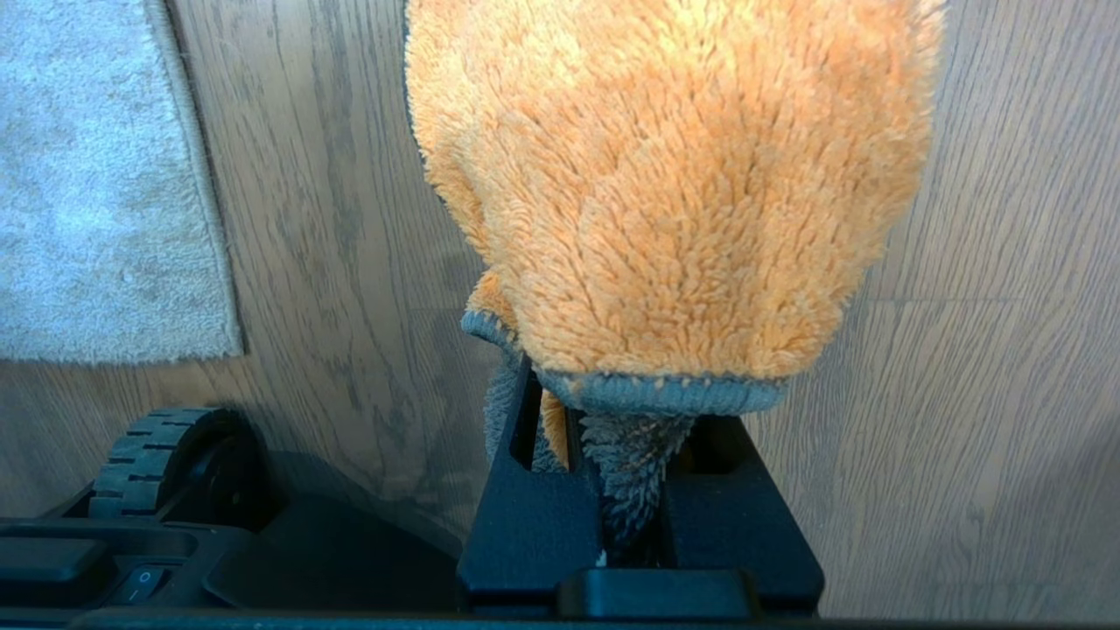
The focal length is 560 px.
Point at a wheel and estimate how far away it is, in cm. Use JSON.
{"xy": [169, 438], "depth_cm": 42.8}
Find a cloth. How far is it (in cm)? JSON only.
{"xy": [115, 265], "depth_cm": 44.9}
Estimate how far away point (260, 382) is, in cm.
50.8
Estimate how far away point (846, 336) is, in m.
0.473
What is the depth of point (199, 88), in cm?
41.6
